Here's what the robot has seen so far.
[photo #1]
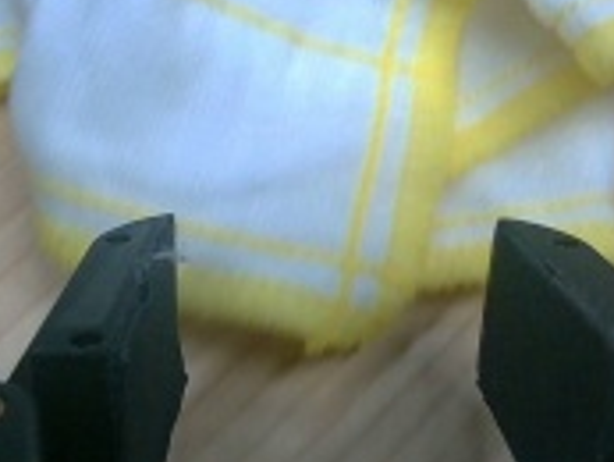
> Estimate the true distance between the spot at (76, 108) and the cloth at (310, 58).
roughly 0.036 m
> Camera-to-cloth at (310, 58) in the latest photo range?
roughly 0.114 m
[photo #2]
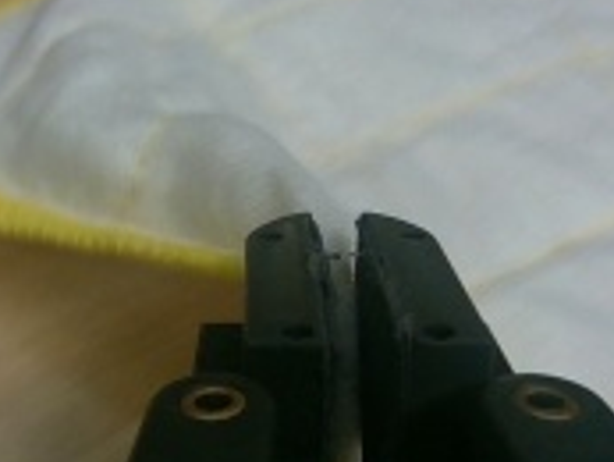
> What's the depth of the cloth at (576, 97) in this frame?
roughly 0.216 m
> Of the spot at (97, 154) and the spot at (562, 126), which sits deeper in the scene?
the spot at (562, 126)
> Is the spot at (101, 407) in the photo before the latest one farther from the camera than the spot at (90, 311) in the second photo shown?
no
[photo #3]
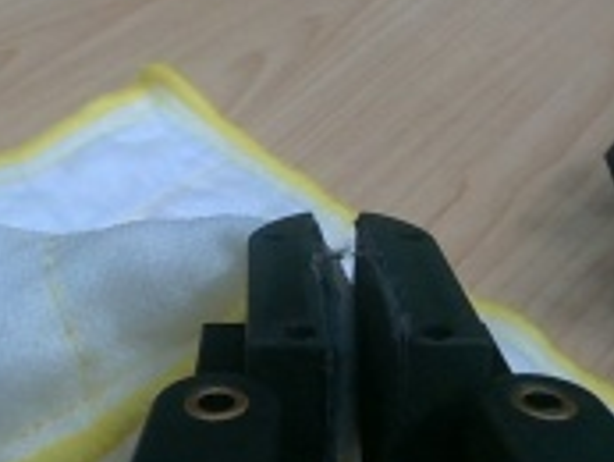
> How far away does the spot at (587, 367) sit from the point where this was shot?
roughly 0.227 m
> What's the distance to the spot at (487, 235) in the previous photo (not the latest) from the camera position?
roughly 0.181 m
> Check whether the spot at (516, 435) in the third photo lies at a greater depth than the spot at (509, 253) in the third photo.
no
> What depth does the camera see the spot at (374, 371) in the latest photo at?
roughly 0.086 m
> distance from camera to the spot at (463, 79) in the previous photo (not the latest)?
roughly 0.211 m
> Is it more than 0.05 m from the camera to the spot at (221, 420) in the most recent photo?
yes
